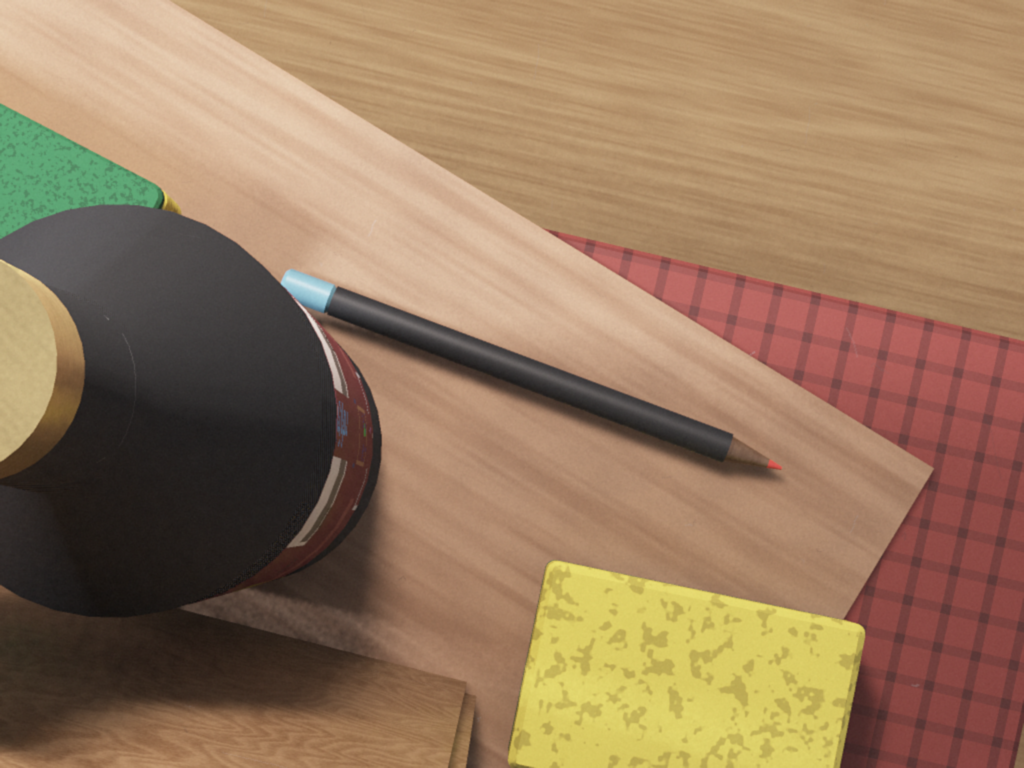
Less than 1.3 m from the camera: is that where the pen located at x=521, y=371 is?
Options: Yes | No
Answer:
Yes
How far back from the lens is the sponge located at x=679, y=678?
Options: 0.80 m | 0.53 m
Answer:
0.53 m
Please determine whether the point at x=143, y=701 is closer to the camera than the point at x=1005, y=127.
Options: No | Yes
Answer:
Yes
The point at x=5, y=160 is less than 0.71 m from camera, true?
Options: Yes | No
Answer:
Yes
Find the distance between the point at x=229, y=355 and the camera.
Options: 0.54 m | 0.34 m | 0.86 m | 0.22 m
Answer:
0.34 m
